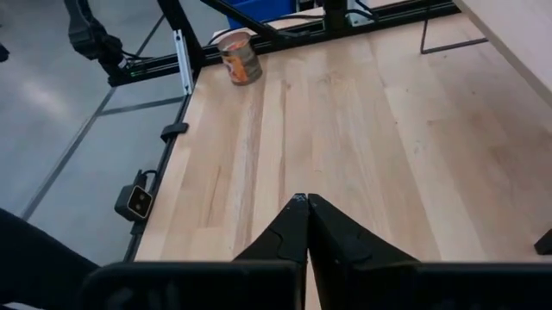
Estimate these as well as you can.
When the spot at pixel (51, 196) and the spot at pixel (172, 174) are compared by distance to the camera, the closer is the spot at pixel (172, 174).
Comparing how far the spot at pixel (44, 138) and the spot at pixel (121, 291) are from the camera, the farther is the spot at pixel (44, 138).
From where the picture was taken, the spot at pixel (113, 93) is about 2.75 m away.
Relative to the camera, the spot at pixel (103, 96) sits at a depth of 2.75 m.
The camera's distance to the spot at pixel (148, 268) comes out to 0.03 m.
The actual distance between the spot at pixel (121, 291) and the spot at pixel (103, 96) is close to 3.27 m.
